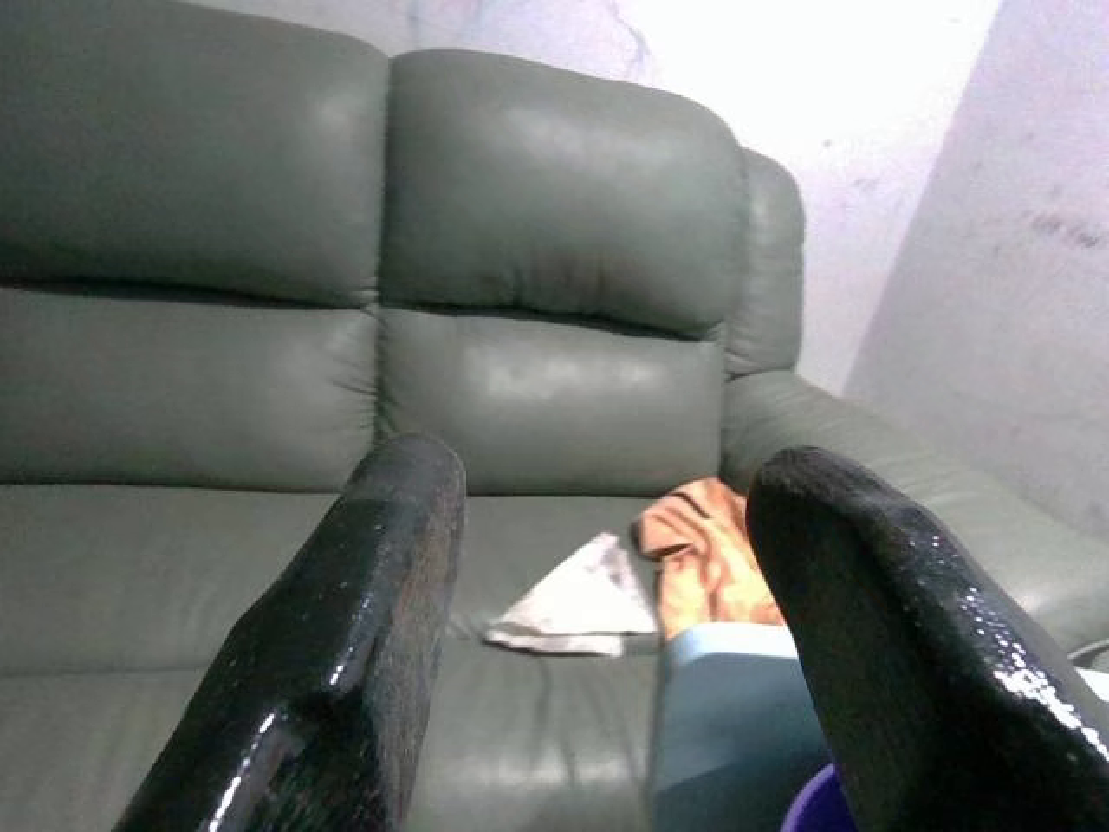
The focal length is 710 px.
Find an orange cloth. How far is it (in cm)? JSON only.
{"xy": [702, 555], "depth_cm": 86.2}
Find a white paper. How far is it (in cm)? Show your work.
Location: (572, 604)
Edge pixels: (543, 577), (596, 655)
Apparent size = √((596 − 543)² + (655 − 577)²) = 94 px
True size ≈ 10.8 cm
Distance from the camera = focal length × true size / apparent size = 710 × 10.8 / 94 = 81.6 cm
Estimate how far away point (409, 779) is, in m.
0.079
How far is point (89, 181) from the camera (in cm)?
81.9
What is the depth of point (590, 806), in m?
0.575
